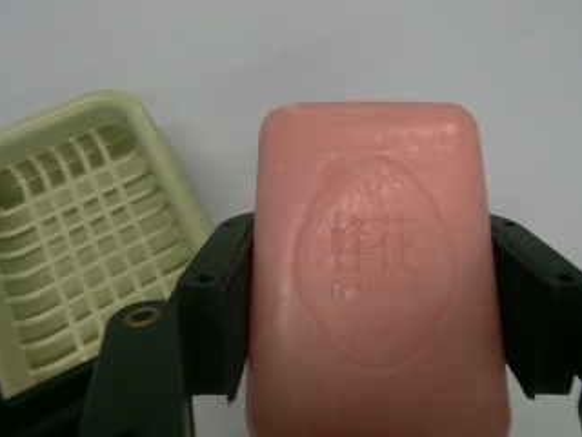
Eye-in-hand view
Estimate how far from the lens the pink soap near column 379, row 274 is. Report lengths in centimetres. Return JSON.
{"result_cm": 6.9}
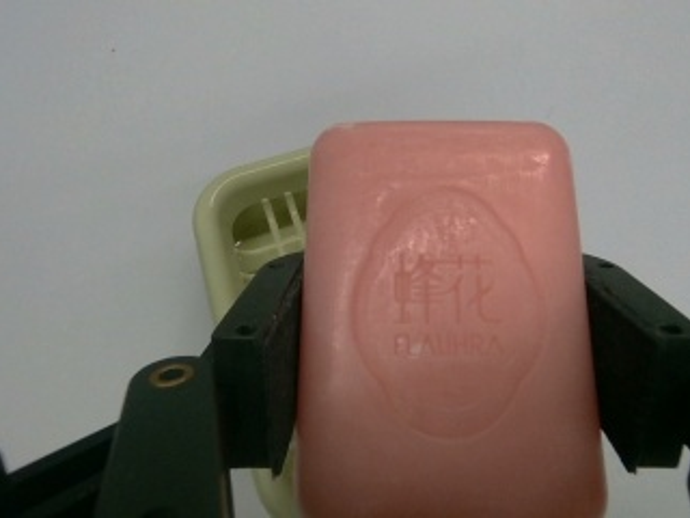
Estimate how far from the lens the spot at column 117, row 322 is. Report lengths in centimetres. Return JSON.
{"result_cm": 18.4}
